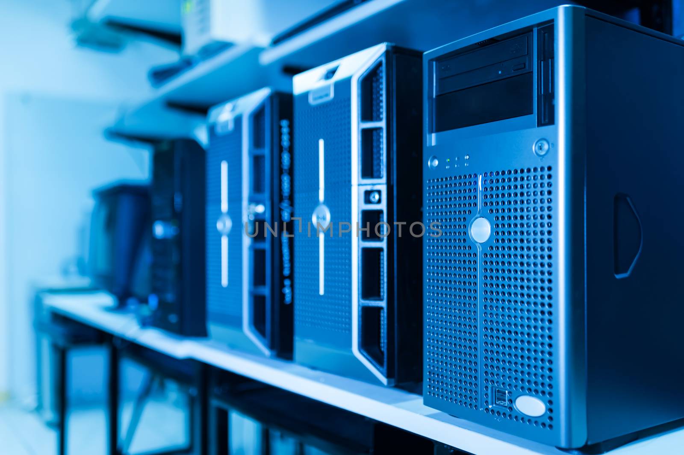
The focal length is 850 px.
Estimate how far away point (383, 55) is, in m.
1.093
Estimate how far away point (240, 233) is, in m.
1.335
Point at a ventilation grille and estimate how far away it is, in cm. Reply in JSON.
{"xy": [518, 289], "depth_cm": 88.9}
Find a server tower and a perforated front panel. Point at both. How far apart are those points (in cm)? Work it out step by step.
Server tower: at (359, 194), depth ≈ 111.0 cm
Perforated front panel: at (338, 203), depth ≈ 113.9 cm
Gap across the image ≈ 2.9 cm
Depth gap = 113.9 - 111.0 = 2.9 cm
Distance = √(gap across the image² + depth gap²) = √(2.9² + 2.9²) = 4.1 cm
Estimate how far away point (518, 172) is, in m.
0.888
